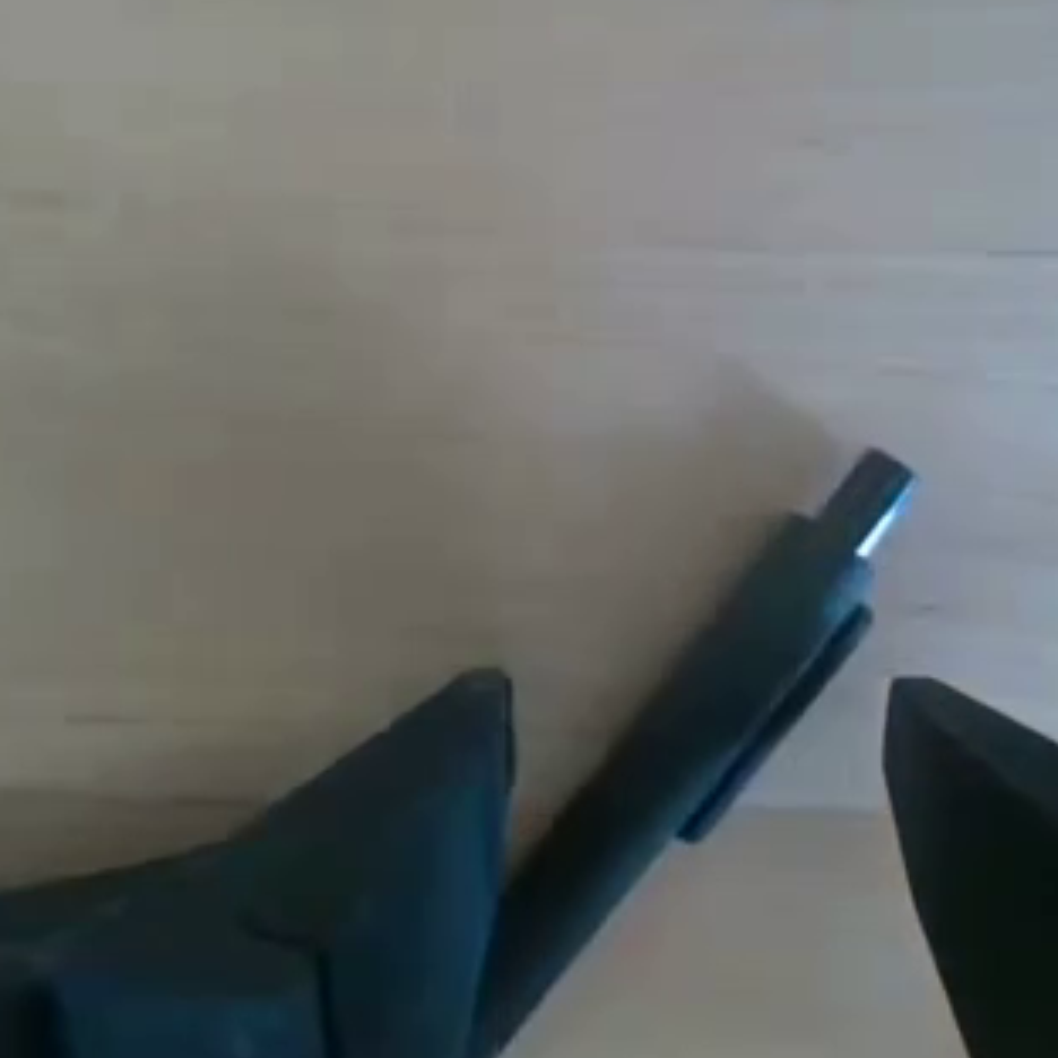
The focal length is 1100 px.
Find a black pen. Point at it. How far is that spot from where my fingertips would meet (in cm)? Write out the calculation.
Where the fingertips would meet: at (716, 717), depth ≈ 10.9 cm
Black pen: at (761, 683), depth ≈ 9.4 cm
Ahead = object depth - fingertip depth = 9.4 - 10.9 = -1.5 cm
Right of the fingertips ≈ 0.2 cm
Down from the fingertips ≈ -0.5 cm
Distance = √(ahead² + right² + down²) = √((-1.5)² + 0.2² + (-0.5)²) = 1.6 cm
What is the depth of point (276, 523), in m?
0.088
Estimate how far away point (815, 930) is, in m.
0.100
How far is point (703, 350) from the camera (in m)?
0.090
